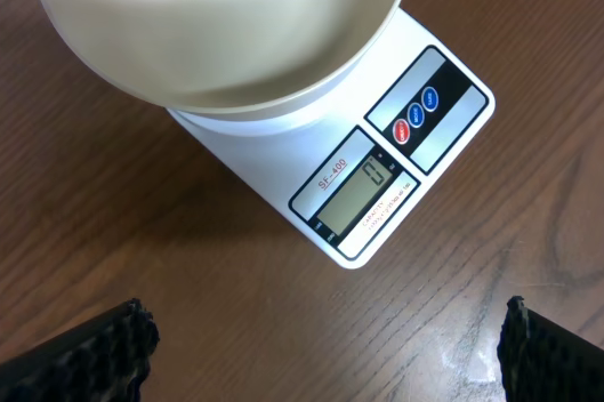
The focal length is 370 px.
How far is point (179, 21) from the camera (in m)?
0.220
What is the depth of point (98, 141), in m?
0.254
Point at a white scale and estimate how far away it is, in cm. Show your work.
Pixel: (344, 161)
Edges: (261, 194), (415, 21)
Apparent size = √((415 - 261)² + (194 - 21)²) = 232 px
True size ≈ 15.1 cm
Distance from the camera = focal length × true size / apparent size = 370 × 15.1 / 232 = 24.1 cm
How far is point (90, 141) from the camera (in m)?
0.254
